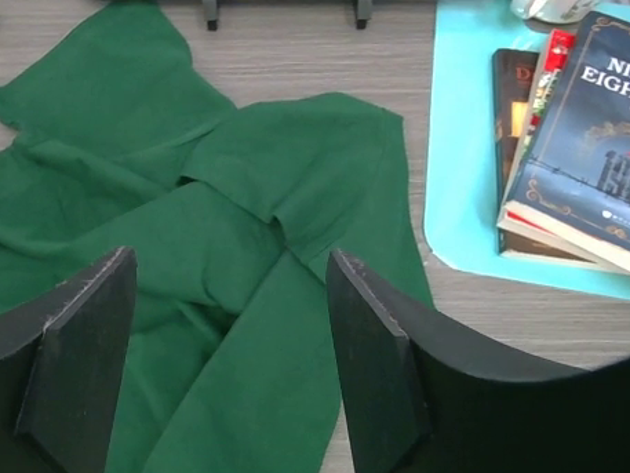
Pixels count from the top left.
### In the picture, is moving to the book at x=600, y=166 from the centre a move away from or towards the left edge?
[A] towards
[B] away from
B

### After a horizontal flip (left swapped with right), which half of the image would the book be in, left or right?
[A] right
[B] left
B

